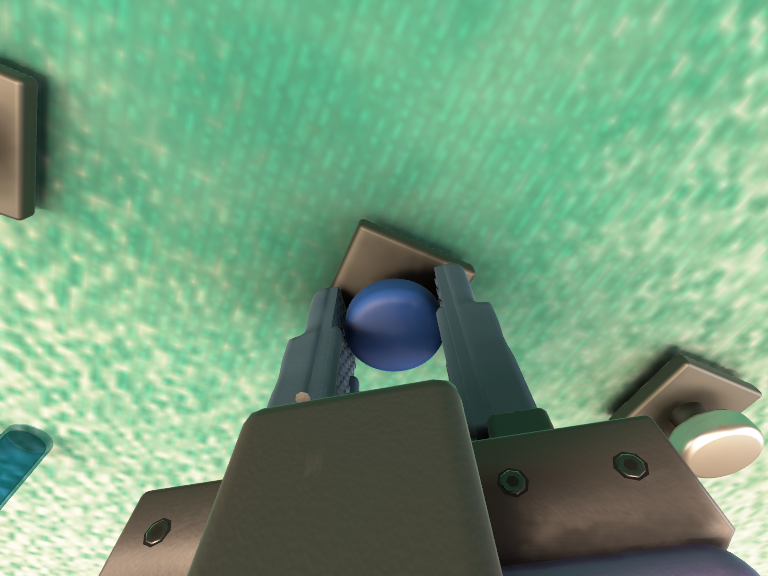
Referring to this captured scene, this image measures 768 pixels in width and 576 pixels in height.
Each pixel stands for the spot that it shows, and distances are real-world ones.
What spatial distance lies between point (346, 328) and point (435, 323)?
0.031 metres

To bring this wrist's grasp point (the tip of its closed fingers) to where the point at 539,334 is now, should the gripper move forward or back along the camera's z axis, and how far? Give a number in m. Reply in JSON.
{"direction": "forward", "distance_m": 0.029}

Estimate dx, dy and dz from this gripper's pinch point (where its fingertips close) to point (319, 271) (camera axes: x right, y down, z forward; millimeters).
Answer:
(-31, -14, 10)

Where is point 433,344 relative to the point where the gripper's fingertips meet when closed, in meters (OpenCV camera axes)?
(0.014, 0.013, -0.017)

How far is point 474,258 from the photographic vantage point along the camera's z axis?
0.546 feet

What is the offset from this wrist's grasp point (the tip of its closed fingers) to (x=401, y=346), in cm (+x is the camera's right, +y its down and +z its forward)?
(0.3, 1.4, -1.7)

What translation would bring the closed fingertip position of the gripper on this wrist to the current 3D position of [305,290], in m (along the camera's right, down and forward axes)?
(-0.038, -0.006, 0.015)

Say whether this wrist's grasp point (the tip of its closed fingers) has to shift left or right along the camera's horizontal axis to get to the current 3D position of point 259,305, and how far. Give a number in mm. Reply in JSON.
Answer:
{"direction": "left", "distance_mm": 59}

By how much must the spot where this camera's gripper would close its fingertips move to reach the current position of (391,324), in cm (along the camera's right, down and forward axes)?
(-0.1, 0.6, -2.2)

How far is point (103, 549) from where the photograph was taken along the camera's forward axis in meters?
0.275

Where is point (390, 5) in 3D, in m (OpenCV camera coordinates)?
(0.002, -0.087, 0.122)

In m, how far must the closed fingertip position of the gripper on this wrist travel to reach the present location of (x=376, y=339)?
0.023

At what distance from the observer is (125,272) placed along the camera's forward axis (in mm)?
167

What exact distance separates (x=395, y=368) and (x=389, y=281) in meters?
0.033

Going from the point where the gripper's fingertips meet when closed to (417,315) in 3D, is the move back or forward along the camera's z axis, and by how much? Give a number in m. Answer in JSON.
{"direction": "back", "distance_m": 0.024}

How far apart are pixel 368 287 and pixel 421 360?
0.109 ft

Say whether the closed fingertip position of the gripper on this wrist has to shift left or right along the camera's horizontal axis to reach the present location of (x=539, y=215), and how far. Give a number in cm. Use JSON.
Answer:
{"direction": "right", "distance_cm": 5.8}

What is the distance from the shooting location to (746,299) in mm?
178

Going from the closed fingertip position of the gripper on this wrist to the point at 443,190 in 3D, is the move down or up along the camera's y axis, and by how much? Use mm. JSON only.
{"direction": "up", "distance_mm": 44}

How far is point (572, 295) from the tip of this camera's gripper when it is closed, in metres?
0.082
